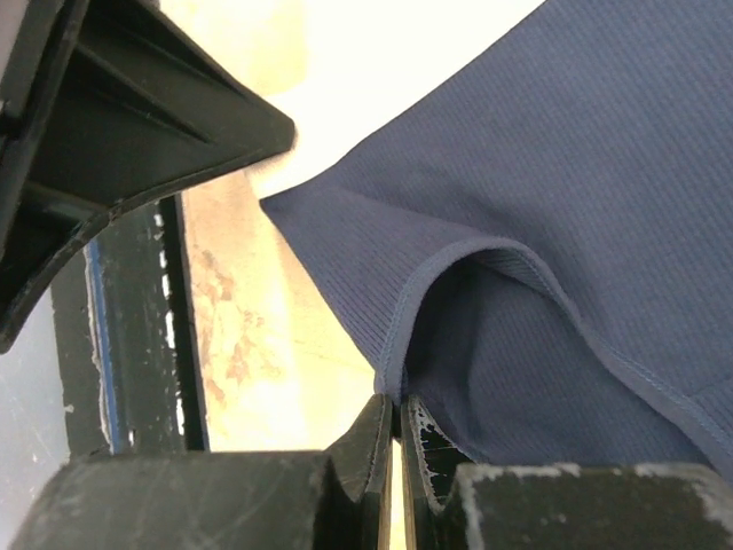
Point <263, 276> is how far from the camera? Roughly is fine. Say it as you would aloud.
twenty-three centimetres

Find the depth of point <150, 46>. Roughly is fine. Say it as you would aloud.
sixteen centimetres

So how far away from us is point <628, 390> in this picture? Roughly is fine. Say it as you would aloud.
fourteen centimetres

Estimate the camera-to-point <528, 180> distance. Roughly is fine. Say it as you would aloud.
fifteen centimetres

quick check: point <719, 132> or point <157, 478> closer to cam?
point <157, 478>

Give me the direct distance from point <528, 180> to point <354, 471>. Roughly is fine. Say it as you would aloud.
ten centimetres

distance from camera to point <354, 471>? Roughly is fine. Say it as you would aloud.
eight centimetres

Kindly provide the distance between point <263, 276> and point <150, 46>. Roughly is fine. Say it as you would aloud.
ten centimetres

